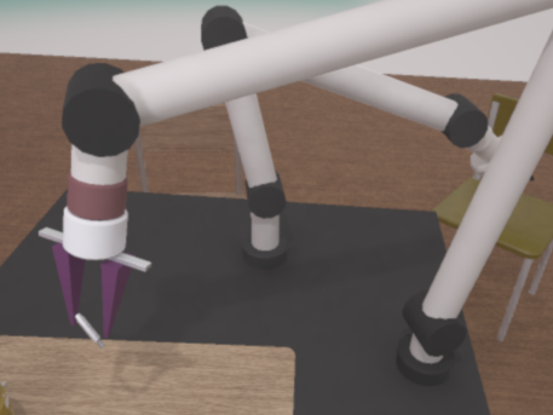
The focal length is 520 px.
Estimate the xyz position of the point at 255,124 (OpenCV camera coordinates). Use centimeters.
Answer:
(-3.4, -14.2, 89.4)

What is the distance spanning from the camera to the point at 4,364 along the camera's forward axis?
0.84m

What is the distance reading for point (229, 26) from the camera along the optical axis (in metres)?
0.79

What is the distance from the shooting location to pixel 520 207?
2.11 m

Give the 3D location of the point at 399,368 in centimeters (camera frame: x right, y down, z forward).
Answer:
(19.9, 25.8, 82.3)

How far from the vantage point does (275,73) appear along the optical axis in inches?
20.08

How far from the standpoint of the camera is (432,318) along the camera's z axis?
0.76m

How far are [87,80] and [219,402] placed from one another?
0.51 m

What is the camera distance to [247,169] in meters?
0.95

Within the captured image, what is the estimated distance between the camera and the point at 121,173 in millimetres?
542

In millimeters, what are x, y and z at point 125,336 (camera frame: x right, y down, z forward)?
(-257, 220, 892)

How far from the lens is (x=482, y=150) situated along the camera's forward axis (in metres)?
0.95

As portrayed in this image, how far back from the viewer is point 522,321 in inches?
86.61
